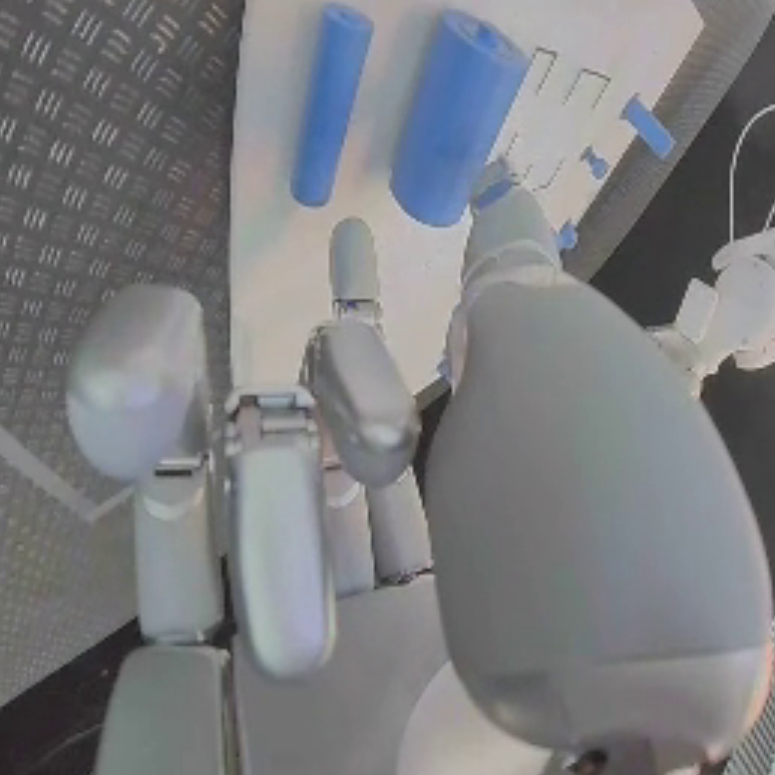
Comparing the thick blue cylinder with the thinner blue rod, the nearer to the camera is the thinner blue rod.
The width of the thick blue cylinder is 33 millimeters.
Measured in 3D, the distance from the thinner blue rod to the thick blue cylinder is 45 millimeters.
